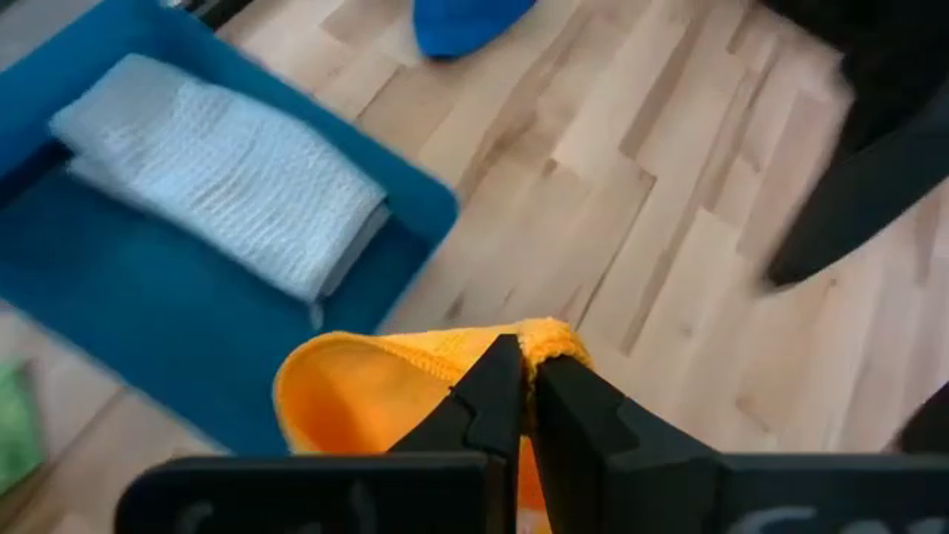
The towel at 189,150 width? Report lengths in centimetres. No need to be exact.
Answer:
9
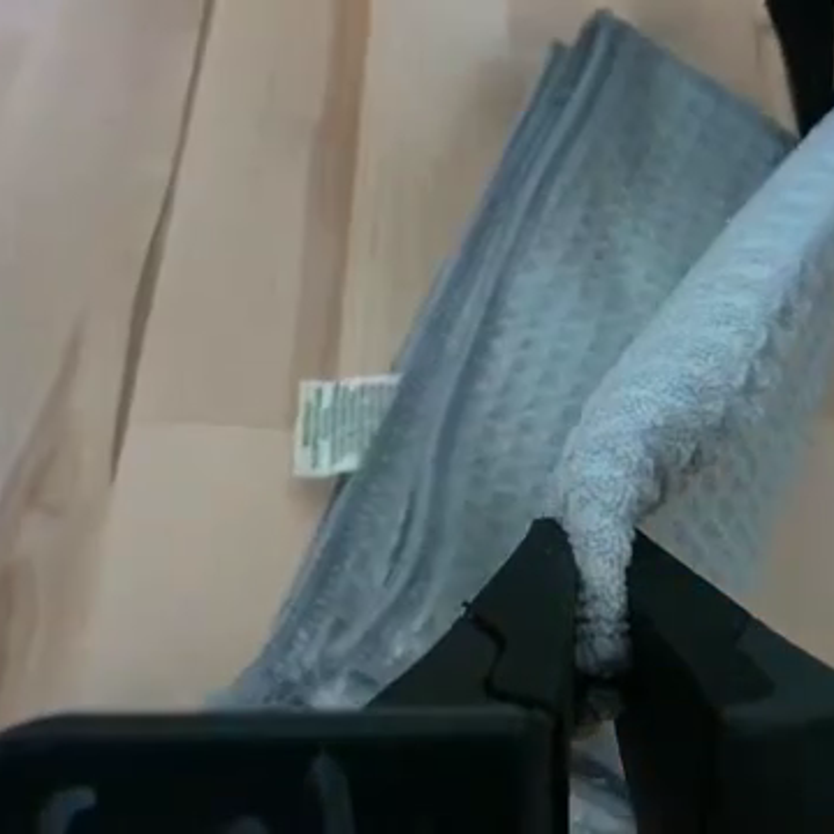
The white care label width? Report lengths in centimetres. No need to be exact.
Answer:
2
